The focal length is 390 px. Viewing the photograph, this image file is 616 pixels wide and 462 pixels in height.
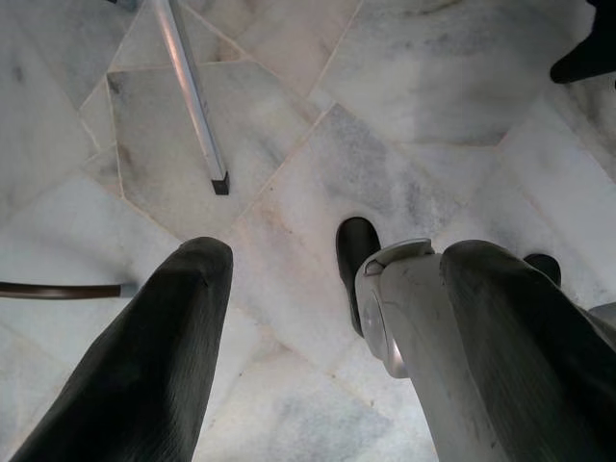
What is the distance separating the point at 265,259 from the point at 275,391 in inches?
8.51

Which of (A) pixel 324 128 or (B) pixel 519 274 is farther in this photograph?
(A) pixel 324 128

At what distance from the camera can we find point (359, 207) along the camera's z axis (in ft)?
2.030

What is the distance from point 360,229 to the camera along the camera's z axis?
60.5cm

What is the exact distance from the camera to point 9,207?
2.071 feet

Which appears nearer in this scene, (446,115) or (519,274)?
(519,274)

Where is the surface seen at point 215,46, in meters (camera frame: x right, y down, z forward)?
(-0.151, -0.290, 0.616)

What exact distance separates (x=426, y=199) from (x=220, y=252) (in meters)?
0.565

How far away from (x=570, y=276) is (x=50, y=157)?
33.97 inches

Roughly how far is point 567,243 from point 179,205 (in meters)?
0.626

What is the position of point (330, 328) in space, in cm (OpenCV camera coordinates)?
(3.3, 16.1, 62.3)

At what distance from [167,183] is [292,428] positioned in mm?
447

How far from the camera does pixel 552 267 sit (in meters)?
0.612

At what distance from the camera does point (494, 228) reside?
617 millimetres

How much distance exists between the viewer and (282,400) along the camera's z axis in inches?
24.76

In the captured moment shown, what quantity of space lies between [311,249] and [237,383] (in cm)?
25.0

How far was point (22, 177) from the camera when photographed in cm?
62.9

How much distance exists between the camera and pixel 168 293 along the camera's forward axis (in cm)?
6.9

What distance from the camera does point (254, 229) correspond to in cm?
62.3

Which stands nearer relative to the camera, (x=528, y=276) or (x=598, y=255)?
(x=528, y=276)

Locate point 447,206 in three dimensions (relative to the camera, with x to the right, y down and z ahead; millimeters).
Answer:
(218, -35, 616)
